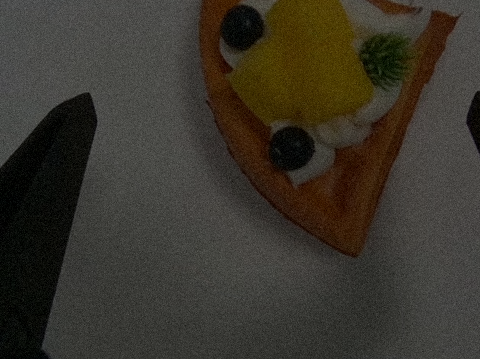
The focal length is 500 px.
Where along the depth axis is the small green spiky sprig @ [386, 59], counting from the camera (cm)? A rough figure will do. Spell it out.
Fifteen centimetres.
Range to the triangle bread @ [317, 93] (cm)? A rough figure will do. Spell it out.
Fourteen centimetres.
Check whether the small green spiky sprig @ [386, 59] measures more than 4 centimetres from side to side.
No.
